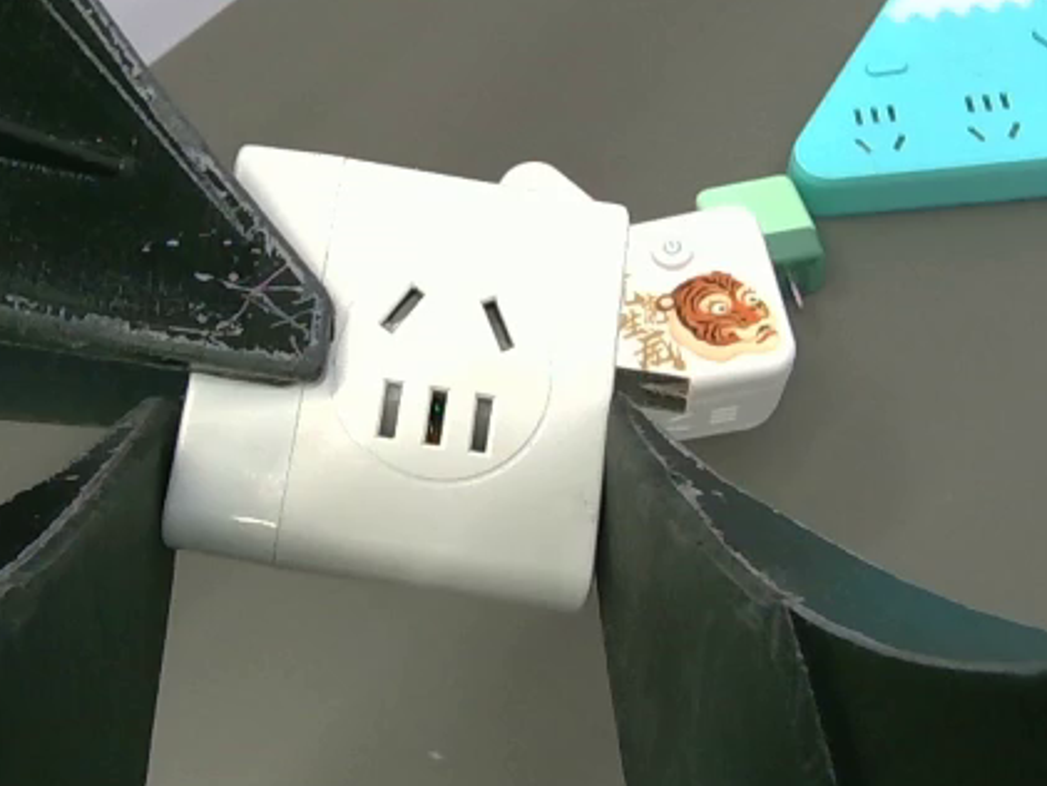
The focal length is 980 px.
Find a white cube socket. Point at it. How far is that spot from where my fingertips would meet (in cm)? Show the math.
Where the fingertips would meet: pixel (392, 421), depth ≈ 14.9 cm
White cube socket: pixel (436, 466), depth ≈ 12.9 cm
Forward = object depth − fingertip depth = 12.9 − 14.9 = -2.0 cm
Right of the fingertips ≈ 0.6 cm
Down from the fingertips ≈ 0.3 cm
Distance = √(forward² + right² + down²) = √((-2.0)² + 0.6² + 0.3²) = 2.1 cm
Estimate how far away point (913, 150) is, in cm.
38.7
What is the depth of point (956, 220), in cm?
39.9
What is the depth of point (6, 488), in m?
0.42
